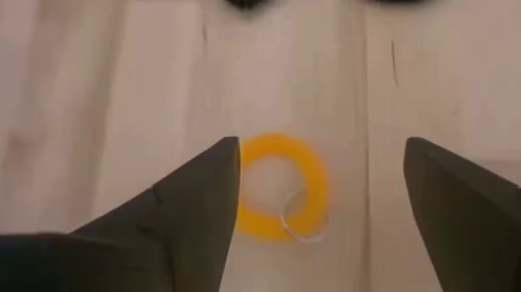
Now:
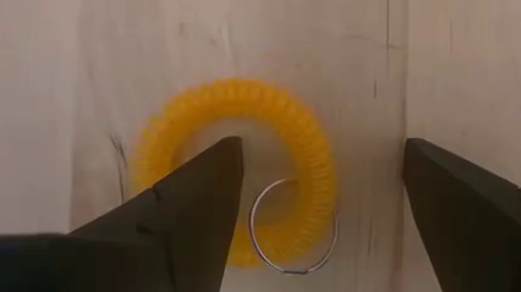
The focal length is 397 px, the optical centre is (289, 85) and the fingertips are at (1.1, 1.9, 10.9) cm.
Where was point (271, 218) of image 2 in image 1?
[291, 213]
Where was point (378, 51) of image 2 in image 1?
[351, 122]
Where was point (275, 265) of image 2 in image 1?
[296, 235]
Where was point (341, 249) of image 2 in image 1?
[333, 228]
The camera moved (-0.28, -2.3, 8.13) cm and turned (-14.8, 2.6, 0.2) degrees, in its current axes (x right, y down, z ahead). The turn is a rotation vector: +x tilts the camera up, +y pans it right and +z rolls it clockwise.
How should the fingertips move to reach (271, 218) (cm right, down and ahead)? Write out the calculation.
Match in image 1: (291, 213)
Lens distortion: small
Without the rotation = (291, 213) rotated by (14.8, -2.6, -0.2) degrees = (273, 106)
Shift in y = 106 − 218 = -112 px
Pixels from centre = 106 − 85 = 21 px
Depth = (focal length × move down − pixels from centre × move ahead) ÷ shift = (397 × (-2.3) − 21 × 8.13) ÷ (-112) = (-913.1 − 170.73) ÷ (-112) = -1083.83 ÷ (-112) = 9.7 cm
Right of the camera = (x − centre x) × depth ÷ focal length = (271 − 289) × 9.7 ÷ 397 = -0.4 cm
Down from the camera = (y − centre y) × depth ÷ focal length = (218 − 85) × 9.7 ÷ 397 = 3.2 cm
From the fingertips = (right, down, depth) − fingertips = (-0.4, 3.2, 9.7) − (1.1, 1.9, 10.9) = (-1.5, 1.3, -1.2) cm
Between the fingers? yes
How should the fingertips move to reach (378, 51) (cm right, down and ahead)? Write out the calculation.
Match in image 1: (351, 122)
Lens distortion: small
Without the rotation = (351, 122) rotated by (14.8, -2.6, -0.2) degrees = (333, 19)
Shift in x = 333 − 378 = -45 px
Pixels from centre = 333 − 289 = 44 px
Depth = (focal length × move right − pixels from centre × move ahead) ÷ shift = (397 × (-0.28) − 44 × 8.13) ÷ (-45) = (-111.16 − 357.72) ÷ (-45) = -468.88 ÷ (-45) = 10.4 cm
Right of the camera = (x − centre x) × depth ÷ focal length = (378 − 289) × 10.4 ÷ 397 = 2.3 cm
Down from the camera = (y − centre y) × depth ÷ focal length = (51 − 85) × 10.4 ÷ 397 = -0.9 cm
From the fingertips = (right, down, depth) − fingertips = (2.3, -0.9, 10.4) − (1.1, 1.9, 10.9) = (1.2, -2.8, -0.5) cm
Between the fingers? no
